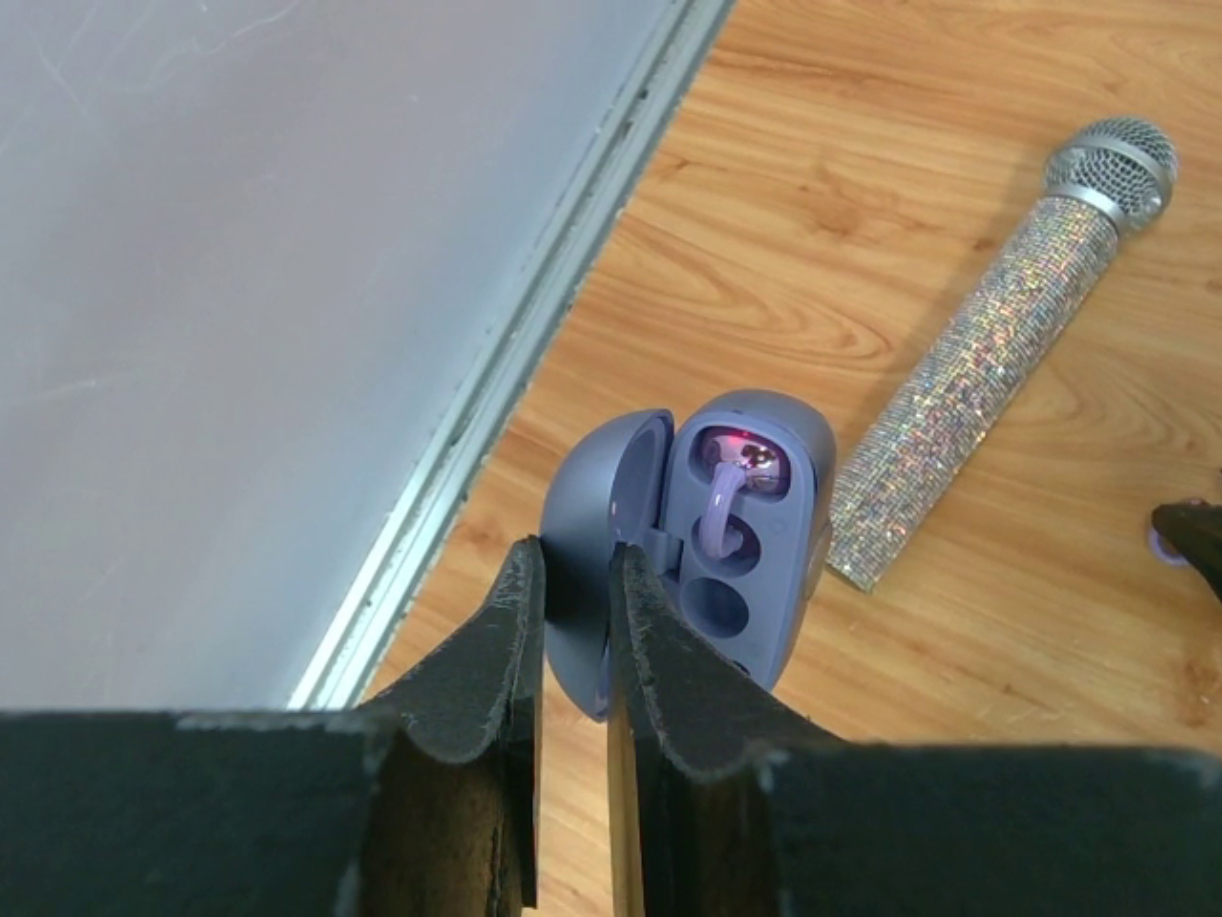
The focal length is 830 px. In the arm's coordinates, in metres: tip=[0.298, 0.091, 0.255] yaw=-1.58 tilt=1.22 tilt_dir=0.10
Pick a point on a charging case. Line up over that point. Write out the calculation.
Charging case: at (627, 495)
Spot straight below the gripper: (736, 666)
Error right in the picture ≈ 0.011 m (as if seen from straight overhead; perspective puts the point's pixel left of the landing spot)
Error up in the picture ≈ 0.008 m
Picture right, in the arm's axes = (cos(yaw), sin(yaw)) = (cos(-1.58), sin(-1.58)) = (-0.009, -1.000)
Picture up, in the arm's axes = (-sin(yaw), cos(yaw)) = (1.000, -0.009)
Move = error right · picture right + error up · picture up = 0.011 · (-0.009, -1.000) + 0.008 · (1.000, -0.009) = (0.008, -0.011) m
Goal = tip + move = (0.298, 0.091) + (0.008, -0.011) = (0.306, 0.080) m
Distance to move = √(0.008² + (-0.011)²) = 0.014 m
Lined up before moving (within 0.02 m)? 0.014 < 0.02, so yes
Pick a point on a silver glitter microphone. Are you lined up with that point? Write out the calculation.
Silver glitter microphone: at (1112, 170)
Spot straight below the gripper: (736, 666)
Error right in the picture ≈ 0.169 m
Error up in the picture ≈ 0.193 m
Picture right, in the arm's axes = (cos(yaw), sin(yaw)) = (cos(-1.58), sin(-1.58)) = (-0.009, -1.000)
Picture up, in the arm's axes = (-sin(yaw), cos(yaw)) = (1.000, -0.009)
Move = error right · picture right + error up · picture up = 0.169 · (-0.009, -1.000) + 0.193 · (1.000, -0.009) = (0.191, -0.171) m
Goal = tip + move = (0.298, 0.091) + (0.191, -0.171) = (0.489, -0.080) m
Distance to move = √(0.191² + (-0.171)²) = 0.256 m
Lined up (within 0.02 m)? 0.256 ≥ 0.02, so no
